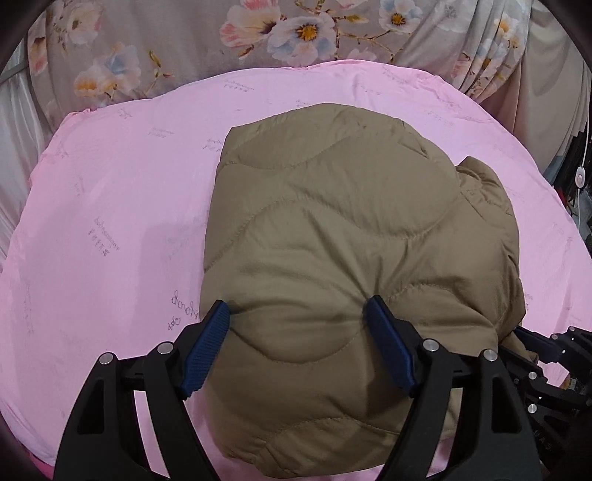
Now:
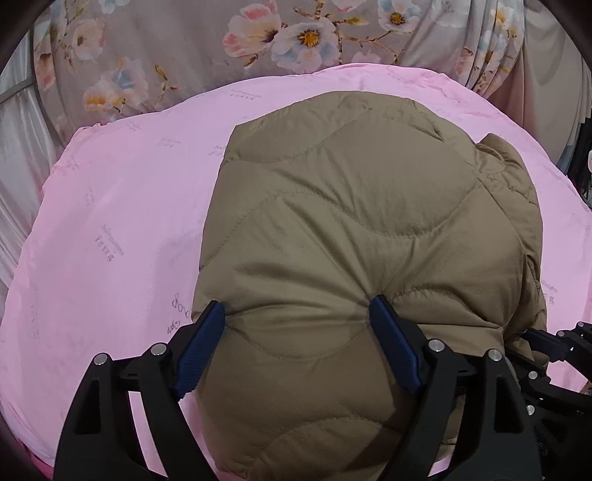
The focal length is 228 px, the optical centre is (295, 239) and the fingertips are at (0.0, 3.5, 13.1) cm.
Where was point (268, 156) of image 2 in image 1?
[269, 163]
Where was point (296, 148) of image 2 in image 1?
[297, 157]
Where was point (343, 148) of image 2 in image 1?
[341, 160]
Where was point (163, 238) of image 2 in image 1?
[158, 234]
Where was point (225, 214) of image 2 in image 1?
[228, 218]
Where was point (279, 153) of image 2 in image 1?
[280, 161]
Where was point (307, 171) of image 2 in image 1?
[308, 179]
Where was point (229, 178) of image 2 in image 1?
[230, 182]
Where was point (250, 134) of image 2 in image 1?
[248, 139]
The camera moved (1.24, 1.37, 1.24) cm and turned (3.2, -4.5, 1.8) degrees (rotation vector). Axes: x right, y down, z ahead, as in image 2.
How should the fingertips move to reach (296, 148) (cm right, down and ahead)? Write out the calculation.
Same point in image 1: (297, 157)
Lens distortion: too large to triangulate
Estimated depth: about 15.2 cm
Right of the camera: about 0.1 cm
Down from the camera: about -6.5 cm
Offset = (right, down, depth) - fingertips = (0.1, -6.5, 15.2) - (0.0, 3.5, 13.1) = (0.1, -10.0, 2.1) cm
If I closed now, would that point be between the fingertips? no
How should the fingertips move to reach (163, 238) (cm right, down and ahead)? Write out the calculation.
Same point in image 1: (158, 234)
Lens distortion: noticeable, but triangulation still works here
Without the rotation = (158, 234) rotated by (-3.2, 4.5, -1.8) degrees = (181, 251)
Disparity in x = 181 - 163 = 18 px
Pixels from centre = 181 - 295 = -114 px
Depth = (focal length * move right - pixels from centre * move ahead) / disparity = (228 * 1.24 - (-114) * 1.24) / 18 = (282.72 - (-141.36)) / 18 = 424.08 / 18 = 23.6 cm
Right of the camera: about -15.4 cm
Down from the camera: about -0.1 cm
Offset = (right, down, depth) - fingertips = (-15.4, -0.1, 23.6) - (0.0, 3.5, 13.1) = (-15.4, -3.6, 10.5) cm
If I closed now, would that point be between the fingertips? no
